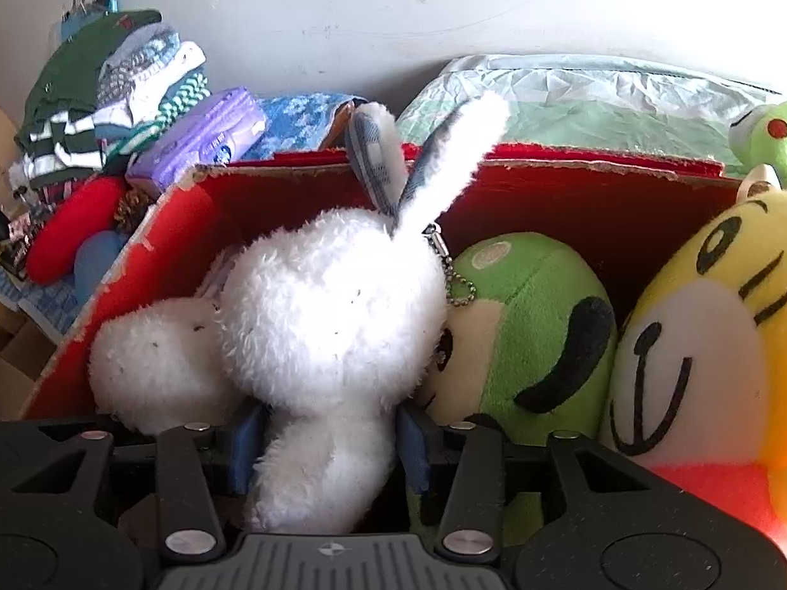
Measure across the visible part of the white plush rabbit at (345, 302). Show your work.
Real size ≈ 5.7 cm
Opposite edges: (233, 268), (441, 332)
Apparent size = sqrt((441 - 233)^2 + (332 - 268)^2) = 218 px
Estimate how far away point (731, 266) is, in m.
0.086
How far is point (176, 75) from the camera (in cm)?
57.7
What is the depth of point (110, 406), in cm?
16.5
